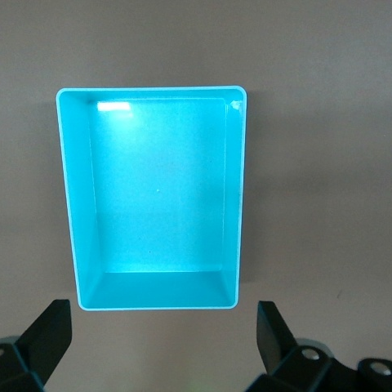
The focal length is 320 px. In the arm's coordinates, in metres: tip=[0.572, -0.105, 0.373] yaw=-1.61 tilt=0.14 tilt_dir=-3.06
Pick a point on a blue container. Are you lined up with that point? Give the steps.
Blue container: pixel (71, 205)
Going straight down, the gripper lands at: (173, 185)
Offset right in the image: about -0.142 m
Offset up in the image: about -0.009 m
Image right, in the arm's axes = (cos(yaw), sin(yaw)) = (cos(-1.61), sin(-1.61)) = (-0.039, -0.999)
Image up, in the arm's axes = (-sin(yaw), cos(yaw)) = (0.999, -0.039)
Move = offset right * image right + offset up * image up = -0.142 * (-0.039, -0.999) + (-0.009) * (0.999, -0.039) = (-0.003, 0.142) m
Target = tip + move = (0.572, -0.105) + (-0.003, 0.142) = (0.569, 0.037) m
Length of the move = sqrt((-0.003)^2 + 0.142^2) = 0.142 m
Lined up (within 0.02 m)? 0.142 >= 0.02, so no
